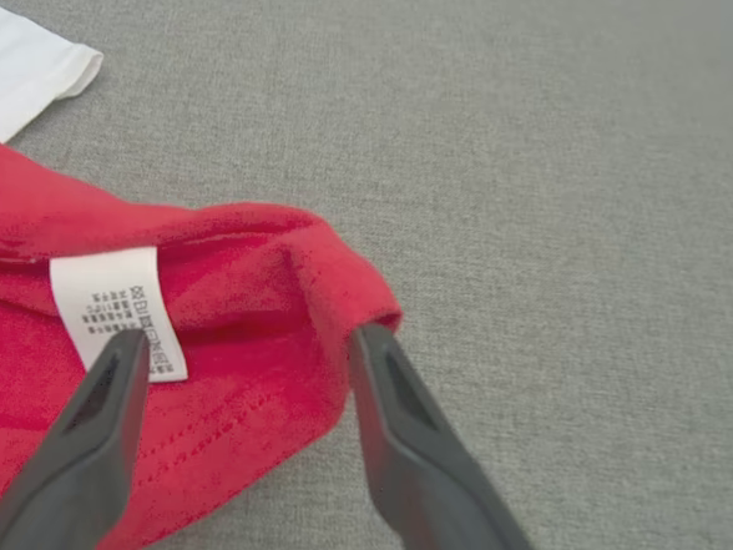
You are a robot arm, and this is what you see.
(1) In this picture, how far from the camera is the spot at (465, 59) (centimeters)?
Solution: I'd say 26.2 centimeters.
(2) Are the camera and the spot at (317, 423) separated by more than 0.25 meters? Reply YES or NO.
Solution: NO.
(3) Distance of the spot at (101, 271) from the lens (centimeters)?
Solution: Estimated at 12.2 centimeters.
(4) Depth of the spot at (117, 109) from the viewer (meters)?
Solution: 0.201 meters, roughly.
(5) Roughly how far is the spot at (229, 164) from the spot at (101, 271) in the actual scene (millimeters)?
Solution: Just about 85 millimeters.
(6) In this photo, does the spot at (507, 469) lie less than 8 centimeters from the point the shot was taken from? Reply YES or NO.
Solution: NO.
